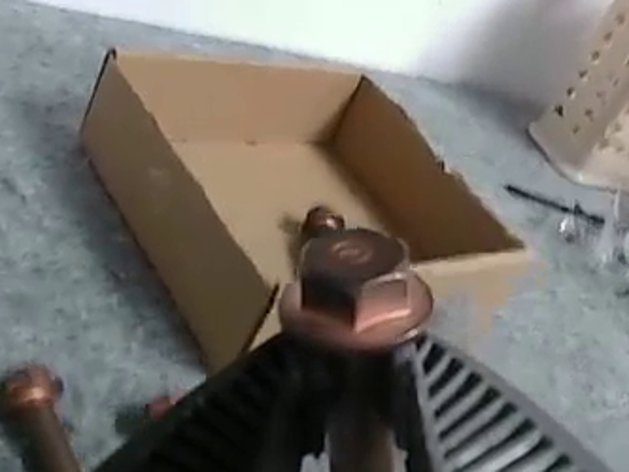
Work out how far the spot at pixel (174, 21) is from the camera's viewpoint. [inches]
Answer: Approximately 20.6 inches.
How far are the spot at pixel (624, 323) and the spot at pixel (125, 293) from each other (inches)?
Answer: Approximately 11.4 inches.
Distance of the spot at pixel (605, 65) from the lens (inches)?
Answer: Approximately 23.4 inches.
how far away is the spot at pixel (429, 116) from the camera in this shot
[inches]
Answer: Approximately 23.4 inches.
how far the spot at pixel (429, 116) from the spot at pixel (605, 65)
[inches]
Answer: Approximately 5.2 inches.
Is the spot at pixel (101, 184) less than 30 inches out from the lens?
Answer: Yes.
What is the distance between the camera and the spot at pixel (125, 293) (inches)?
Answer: Approximately 13.1 inches.
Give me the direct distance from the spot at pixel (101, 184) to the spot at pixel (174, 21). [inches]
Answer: Approximately 7.1 inches.
